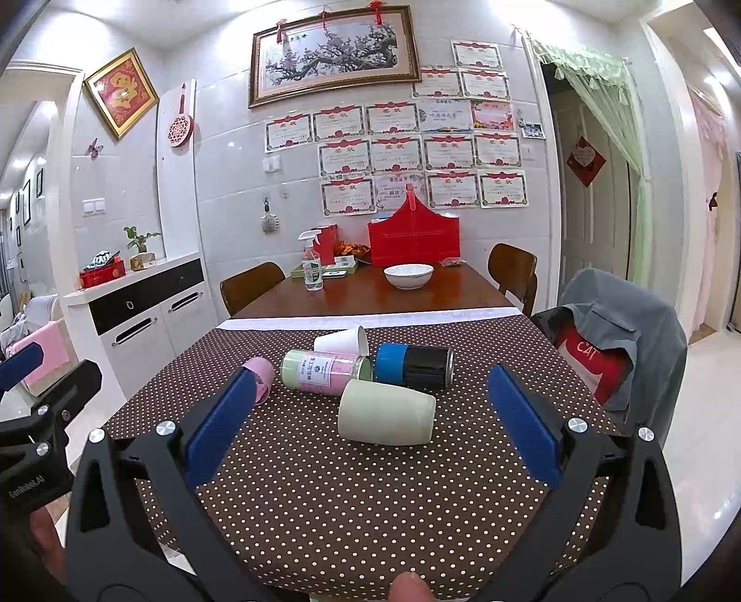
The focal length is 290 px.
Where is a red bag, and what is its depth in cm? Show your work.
Position in the image: (415, 241)
Endpoints: (367, 227), (459, 223)
Span in the image = √((459 − 367)² + (227 − 223)²) = 92 px
True span ≈ 41.9 cm
Distance from the camera = focal length × true span / span in the image = 290 × 41.9 / 92 = 132.1 cm
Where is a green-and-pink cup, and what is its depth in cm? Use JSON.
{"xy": [324, 373], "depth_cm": 39.6}
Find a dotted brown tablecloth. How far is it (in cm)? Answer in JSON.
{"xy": [371, 500], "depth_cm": 23.5}
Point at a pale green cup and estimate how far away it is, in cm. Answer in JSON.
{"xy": [387, 412], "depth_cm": 29.2}
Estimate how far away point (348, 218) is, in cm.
145.8
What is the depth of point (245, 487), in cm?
24.5
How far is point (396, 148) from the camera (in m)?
1.34
